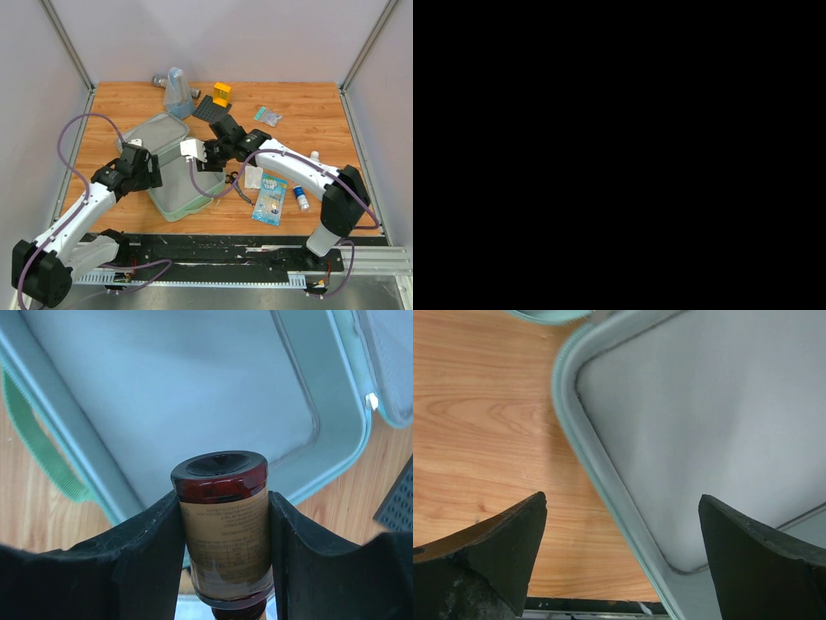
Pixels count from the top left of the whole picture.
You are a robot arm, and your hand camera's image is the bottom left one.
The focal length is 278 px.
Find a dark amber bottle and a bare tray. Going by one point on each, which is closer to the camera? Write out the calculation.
Dark amber bottle: at (226, 529), depth ≈ 11.3 cm
Bare tray: at (181, 387), depth ≈ 27.0 cm
Compare the depths: 11.3 < 27.0
Closer to the camera: dark amber bottle
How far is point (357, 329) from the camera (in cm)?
22.2
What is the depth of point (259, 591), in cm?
12.5
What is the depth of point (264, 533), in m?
0.123
